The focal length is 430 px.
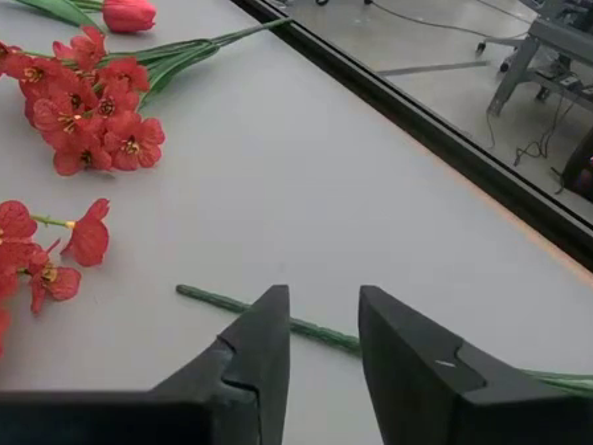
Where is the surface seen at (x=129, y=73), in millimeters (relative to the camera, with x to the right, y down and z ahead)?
(-103, -92, 260)

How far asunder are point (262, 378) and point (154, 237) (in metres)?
0.171

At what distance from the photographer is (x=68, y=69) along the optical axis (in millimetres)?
242

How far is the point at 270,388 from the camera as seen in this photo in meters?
0.066

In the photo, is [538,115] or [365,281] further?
[538,115]

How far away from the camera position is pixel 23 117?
27.1 centimetres

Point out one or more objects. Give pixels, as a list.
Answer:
- bare thin green stem (298, 330)

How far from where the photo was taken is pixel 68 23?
0.386m

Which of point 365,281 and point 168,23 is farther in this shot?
point 168,23

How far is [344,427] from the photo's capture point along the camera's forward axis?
16.4 centimetres

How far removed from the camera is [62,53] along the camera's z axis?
0.894 feet

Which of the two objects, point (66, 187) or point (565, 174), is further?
point (565, 174)

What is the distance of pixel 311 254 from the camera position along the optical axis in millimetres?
231

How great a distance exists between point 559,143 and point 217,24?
2.545 m

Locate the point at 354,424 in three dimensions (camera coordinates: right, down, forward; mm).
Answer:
(22, 78, 165)

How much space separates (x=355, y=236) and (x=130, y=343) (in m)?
0.134

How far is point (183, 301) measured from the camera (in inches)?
7.59

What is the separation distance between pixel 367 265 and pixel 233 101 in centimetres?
18.0
